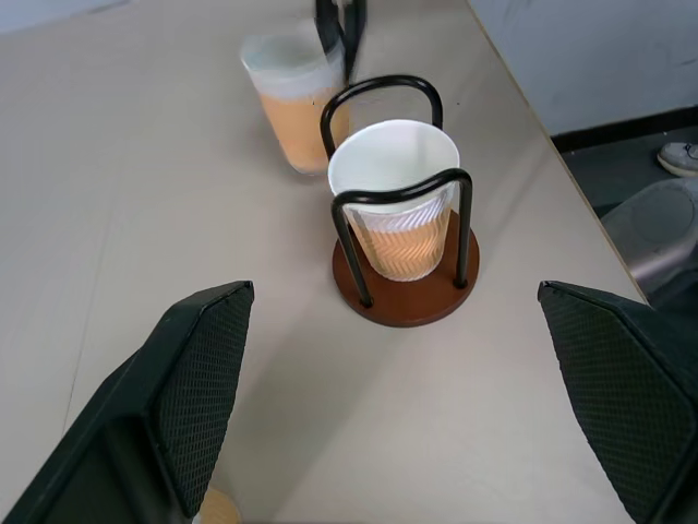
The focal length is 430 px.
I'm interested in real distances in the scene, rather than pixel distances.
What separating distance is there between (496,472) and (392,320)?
0.108 meters

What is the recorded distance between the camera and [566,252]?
297 millimetres

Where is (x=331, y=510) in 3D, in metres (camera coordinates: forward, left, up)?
(0.246, 0.011, -0.142)

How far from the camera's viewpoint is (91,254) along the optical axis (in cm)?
38.1

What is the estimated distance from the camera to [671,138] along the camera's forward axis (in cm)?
109.2

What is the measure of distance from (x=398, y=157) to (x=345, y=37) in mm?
86

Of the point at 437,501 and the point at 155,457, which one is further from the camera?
the point at 437,501

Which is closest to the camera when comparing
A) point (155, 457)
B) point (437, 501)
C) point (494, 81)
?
point (155, 457)

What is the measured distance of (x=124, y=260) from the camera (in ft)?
1.211

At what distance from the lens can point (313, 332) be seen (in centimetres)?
30.3

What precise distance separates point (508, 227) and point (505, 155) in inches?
2.80

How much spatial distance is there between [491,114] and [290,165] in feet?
0.598

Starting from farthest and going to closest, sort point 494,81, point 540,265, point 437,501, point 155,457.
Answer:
point 494,81
point 540,265
point 437,501
point 155,457

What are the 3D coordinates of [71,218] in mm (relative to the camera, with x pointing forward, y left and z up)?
(410, 269, 44)

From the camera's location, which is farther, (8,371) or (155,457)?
(8,371)

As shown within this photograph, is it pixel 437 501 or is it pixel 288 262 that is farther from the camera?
pixel 288 262

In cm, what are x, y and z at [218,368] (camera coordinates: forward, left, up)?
(8.1, 2.5, -2.0)

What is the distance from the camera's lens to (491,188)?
335 mm

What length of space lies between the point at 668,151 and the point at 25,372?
129.3cm

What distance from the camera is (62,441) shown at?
57 mm

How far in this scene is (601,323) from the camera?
0.079m

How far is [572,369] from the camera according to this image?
0.295ft

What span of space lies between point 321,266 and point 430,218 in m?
0.121
